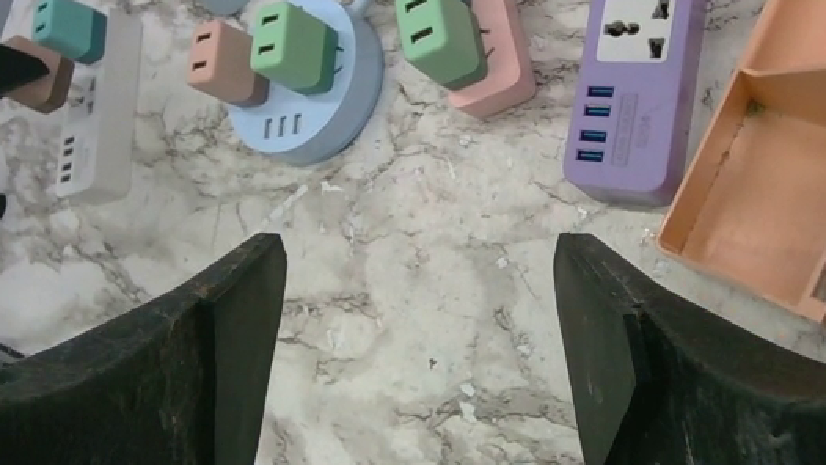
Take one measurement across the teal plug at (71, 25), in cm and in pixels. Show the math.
Actual span ≈ 4.3 cm
Edges: (60, 52), (81, 3)
Span in pixels = √((81 - 60)² + (52 - 3)²) = 53 px
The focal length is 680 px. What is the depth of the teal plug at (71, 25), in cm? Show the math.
Distance from the camera = focal length × actual span / span in pixels = 680 × 4.3 / 53 = 55.2 cm
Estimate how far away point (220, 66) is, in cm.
40.3
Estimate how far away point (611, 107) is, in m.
0.32
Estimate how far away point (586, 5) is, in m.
0.37
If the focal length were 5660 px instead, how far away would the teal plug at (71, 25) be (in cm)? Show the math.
Distance from the camera = focal length × actual span / span in pixels = 5660 × 4.3 / 53 = 459.2 cm
